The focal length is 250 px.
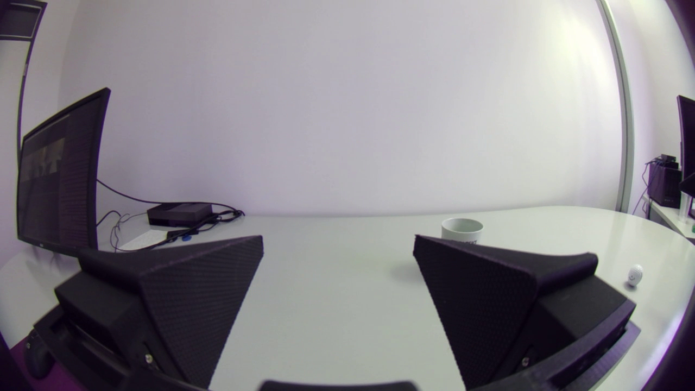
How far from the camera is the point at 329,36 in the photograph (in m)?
0.716

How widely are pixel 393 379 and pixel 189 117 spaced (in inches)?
38.38

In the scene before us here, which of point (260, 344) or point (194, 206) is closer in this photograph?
point (260, 344)

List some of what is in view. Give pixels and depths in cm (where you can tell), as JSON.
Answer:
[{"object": "white desk", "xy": [336, 304], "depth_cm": 36.0}, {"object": "cup", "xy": [461, 228]}, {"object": "golf ball", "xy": [635, 275]}]

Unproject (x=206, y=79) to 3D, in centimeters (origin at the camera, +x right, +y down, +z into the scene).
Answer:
(-48.1, -36.2, 76.6)

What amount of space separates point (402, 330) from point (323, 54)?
76.7 cm

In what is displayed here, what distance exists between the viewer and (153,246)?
525mm

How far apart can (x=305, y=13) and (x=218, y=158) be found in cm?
59.8

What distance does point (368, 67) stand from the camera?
72.9 cm

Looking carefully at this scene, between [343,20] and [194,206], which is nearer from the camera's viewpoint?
[343,20]

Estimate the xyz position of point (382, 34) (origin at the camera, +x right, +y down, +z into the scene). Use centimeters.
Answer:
(14.9, -46.9, 70.2)

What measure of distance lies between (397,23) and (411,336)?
84.5cm

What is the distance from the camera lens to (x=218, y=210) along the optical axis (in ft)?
2.826

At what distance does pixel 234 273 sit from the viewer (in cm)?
7.7

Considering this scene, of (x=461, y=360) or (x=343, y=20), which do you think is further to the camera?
(x=343, y=20)

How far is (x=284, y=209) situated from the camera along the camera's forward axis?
84.3cm

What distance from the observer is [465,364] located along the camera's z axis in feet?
0.199

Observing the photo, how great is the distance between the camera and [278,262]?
1.661 ft
